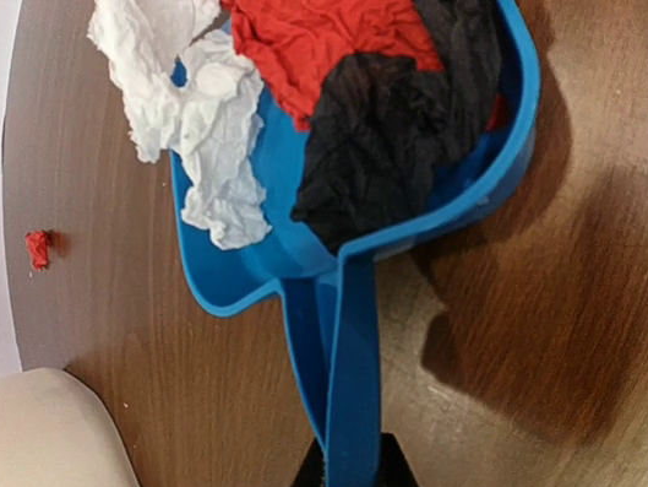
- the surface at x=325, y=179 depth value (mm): 90
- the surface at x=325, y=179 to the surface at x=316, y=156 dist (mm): 6
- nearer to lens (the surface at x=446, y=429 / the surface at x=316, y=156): surface at x=316, y=156
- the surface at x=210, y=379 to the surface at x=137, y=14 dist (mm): 153
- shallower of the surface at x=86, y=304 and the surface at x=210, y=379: surface at x=210, y=379
